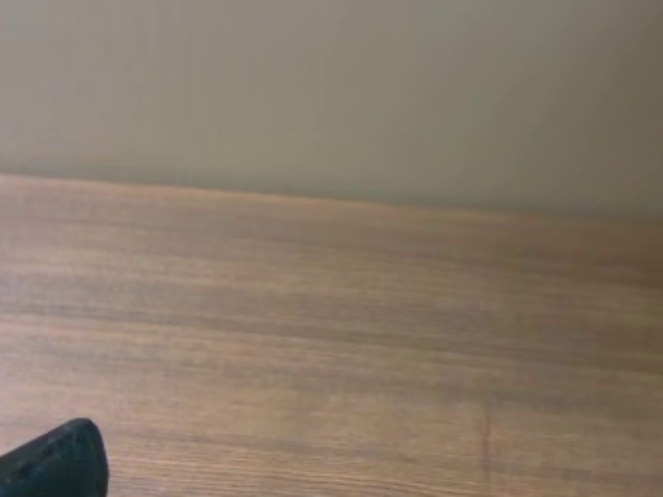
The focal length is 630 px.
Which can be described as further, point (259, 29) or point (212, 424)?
point (259, 29)

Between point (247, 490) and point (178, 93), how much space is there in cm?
42.0

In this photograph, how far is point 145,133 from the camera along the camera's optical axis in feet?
2.132

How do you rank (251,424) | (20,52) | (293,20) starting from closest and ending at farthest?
(251,424) < (293,20) < (20,52)

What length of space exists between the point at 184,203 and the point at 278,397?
0.294 m

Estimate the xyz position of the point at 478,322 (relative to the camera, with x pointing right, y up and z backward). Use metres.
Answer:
(0.109, -0.054, -0.451)

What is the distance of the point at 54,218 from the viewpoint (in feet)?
1.926

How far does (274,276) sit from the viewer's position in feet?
1.657

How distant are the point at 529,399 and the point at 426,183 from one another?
30.6 cm

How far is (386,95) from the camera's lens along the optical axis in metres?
0.601

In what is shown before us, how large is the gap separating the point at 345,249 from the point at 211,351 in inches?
6.60

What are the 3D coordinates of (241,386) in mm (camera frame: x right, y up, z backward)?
(-53, -83, -392)

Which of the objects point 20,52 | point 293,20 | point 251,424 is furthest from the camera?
point 20,52

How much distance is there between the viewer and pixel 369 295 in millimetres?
484

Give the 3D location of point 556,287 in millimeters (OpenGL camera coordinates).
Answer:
(184, -33, -496)

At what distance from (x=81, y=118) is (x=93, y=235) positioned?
15.6cm

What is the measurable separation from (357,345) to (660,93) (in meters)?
0.394

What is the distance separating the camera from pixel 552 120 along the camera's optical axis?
59.1cm

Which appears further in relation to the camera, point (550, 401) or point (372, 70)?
point (372, 70)

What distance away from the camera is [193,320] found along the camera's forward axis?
452 millimetres

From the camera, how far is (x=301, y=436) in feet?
1.165

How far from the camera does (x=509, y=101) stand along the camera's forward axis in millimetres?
588

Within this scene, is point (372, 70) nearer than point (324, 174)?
Yes
